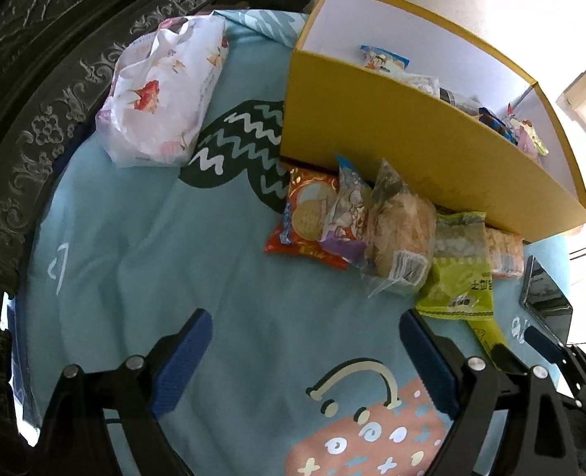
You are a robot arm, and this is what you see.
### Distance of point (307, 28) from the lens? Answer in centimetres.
Maybe 12.5 cm.

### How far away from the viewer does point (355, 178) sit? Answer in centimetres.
Point (355, 178) sits about 16.7 cm away.

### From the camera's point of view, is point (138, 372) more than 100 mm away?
no

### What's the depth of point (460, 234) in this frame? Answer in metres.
Around 0.193 m.

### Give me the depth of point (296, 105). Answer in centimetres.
Somewhere near 14.7 cm.

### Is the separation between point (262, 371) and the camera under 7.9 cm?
no

